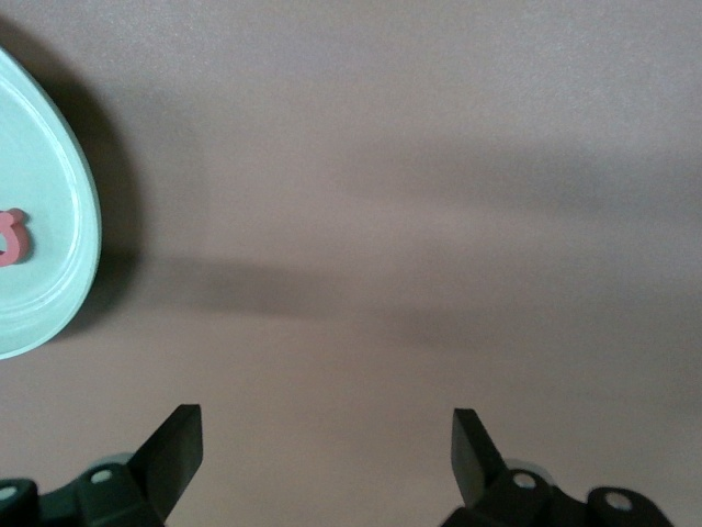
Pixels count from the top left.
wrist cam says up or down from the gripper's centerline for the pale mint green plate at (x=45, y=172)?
up
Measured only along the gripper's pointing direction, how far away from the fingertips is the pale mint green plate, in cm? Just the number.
7.7
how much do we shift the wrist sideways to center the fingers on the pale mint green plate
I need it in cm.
left 16.0
